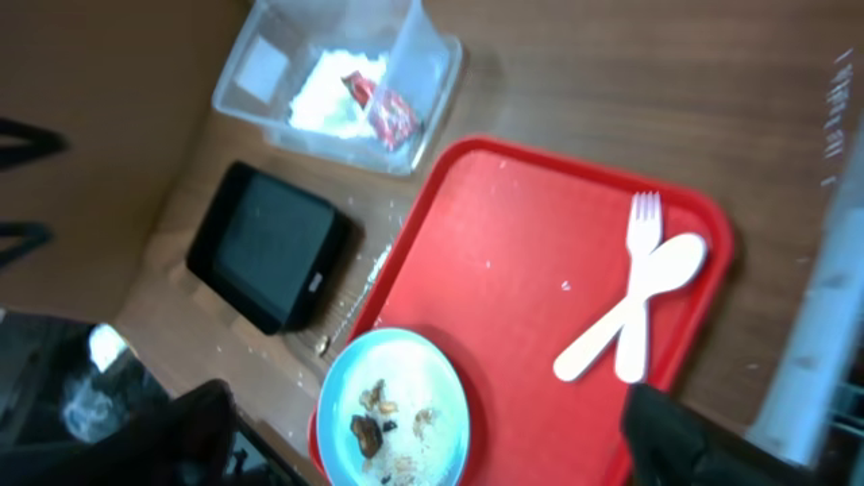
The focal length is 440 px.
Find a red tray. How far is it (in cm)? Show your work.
Position in the image: (502, 277)
Opposite edges: (471, 442), (603, 167)
Span in the image = √((603 - 471)² + (442 - 167)²) = 305 px
Actual span ≈ 28.4 cm
Distance from the camera = focal length × actual span / span in the image = 440 × 28.4 / 305 = 41.0 cm
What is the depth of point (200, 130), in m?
0.830
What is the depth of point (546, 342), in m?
0.399
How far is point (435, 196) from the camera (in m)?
0.506
